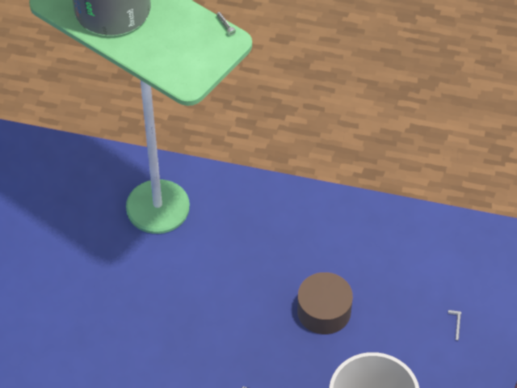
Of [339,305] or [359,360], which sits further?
[339,305]

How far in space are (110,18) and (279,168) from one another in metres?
1.145

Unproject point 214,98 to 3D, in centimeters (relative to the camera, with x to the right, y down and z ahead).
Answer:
(-7.4, -16.1, 240.8)

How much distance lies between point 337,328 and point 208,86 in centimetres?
31.0

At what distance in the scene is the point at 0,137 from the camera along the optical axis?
1515 mm

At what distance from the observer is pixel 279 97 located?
7.904 feet

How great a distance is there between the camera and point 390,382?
1289mm

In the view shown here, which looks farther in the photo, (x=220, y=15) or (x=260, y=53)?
(x=260, y=53)

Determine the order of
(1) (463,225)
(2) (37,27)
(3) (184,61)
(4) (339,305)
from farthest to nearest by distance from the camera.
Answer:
(2) (37,27), (1) (463,225), (4) (339,305), (3) (184,61)

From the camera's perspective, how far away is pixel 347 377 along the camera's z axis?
4.196 feet

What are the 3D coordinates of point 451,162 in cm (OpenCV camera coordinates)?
(31.5, -5.2, 233.3)

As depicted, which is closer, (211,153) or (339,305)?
(339,305)

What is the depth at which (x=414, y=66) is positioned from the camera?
2.448 meters

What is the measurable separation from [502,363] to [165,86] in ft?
1.423

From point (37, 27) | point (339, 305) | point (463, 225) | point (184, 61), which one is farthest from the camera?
point (37, 27)

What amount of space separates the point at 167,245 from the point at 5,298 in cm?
16.8

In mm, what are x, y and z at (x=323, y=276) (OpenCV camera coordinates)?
(63, 79, 1382)

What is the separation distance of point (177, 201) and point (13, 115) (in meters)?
0.994

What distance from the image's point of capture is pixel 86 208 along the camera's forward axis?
146.2cm

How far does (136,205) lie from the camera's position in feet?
4.774

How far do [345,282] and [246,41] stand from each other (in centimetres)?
28.5

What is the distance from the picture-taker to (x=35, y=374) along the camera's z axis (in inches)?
53.31

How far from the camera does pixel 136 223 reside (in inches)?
56.83
